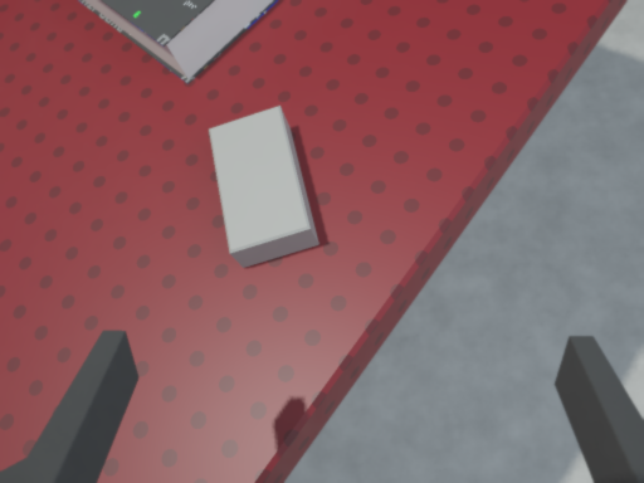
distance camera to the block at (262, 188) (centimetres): 22.7
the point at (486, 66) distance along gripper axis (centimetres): 15.5
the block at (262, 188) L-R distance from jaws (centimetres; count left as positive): 3.3
